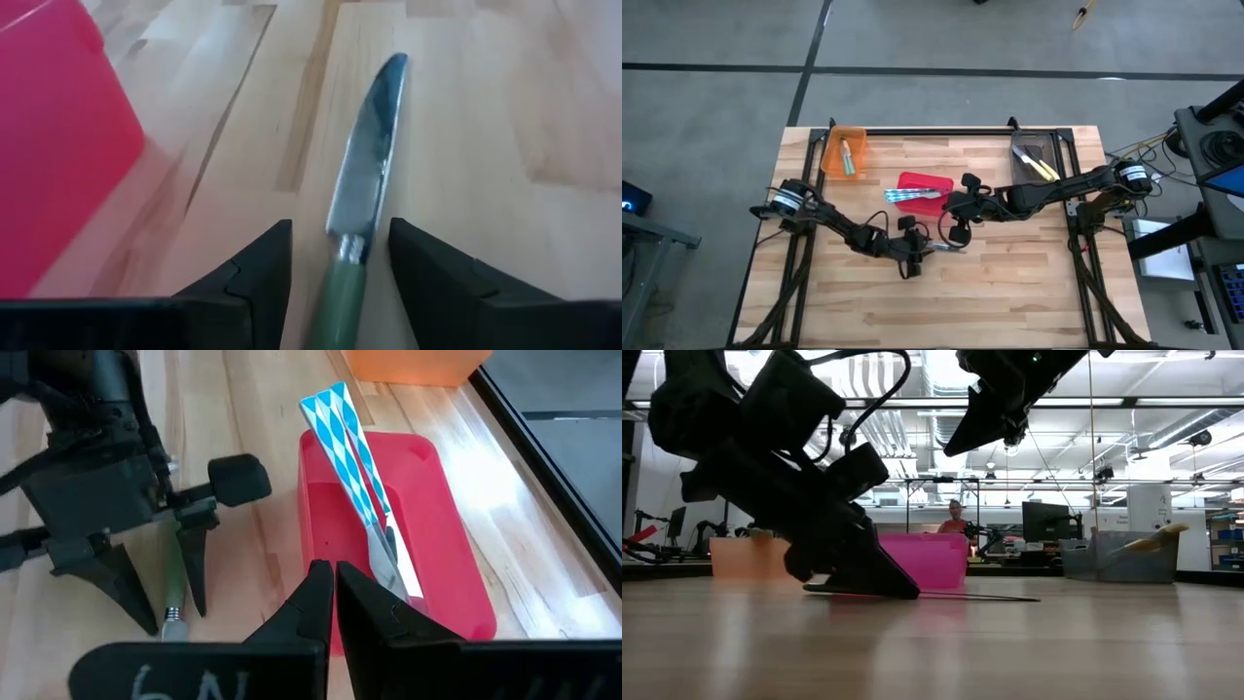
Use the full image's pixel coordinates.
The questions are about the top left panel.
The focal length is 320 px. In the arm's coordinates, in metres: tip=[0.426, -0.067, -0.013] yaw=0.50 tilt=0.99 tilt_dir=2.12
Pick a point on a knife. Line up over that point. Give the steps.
Knife: at (367, 175)
Where the gripper would land: (342, 232)
Error right in the image ~ 0.010 m
Error up in the image ~ 0.018 m
Image right, in the arm's axes = (cos(yaw), sin(yaw)) = (cos(0.50), sin(0.50)) = (0.878, 0.479)
Image up, in the arm's axes = (-sin(yaw), cos(yaw)) = (-0.479, 0.878)
Move = error right * image right + error up * image up = 0.010 * (0.878, 0.479) + 0.018 * (-0.479, 0.878) = (0.000, 0.021) m
Goal = tip + move = (0.426, -0.067) + (0.000, 0.021) = (0.426, -0.046) m
Distance to move = sqrt(0.000**2 + 0.021**2) = 0.021 m
Lined up already (within 0.02 m)? 0.021 >= 0.02, so no
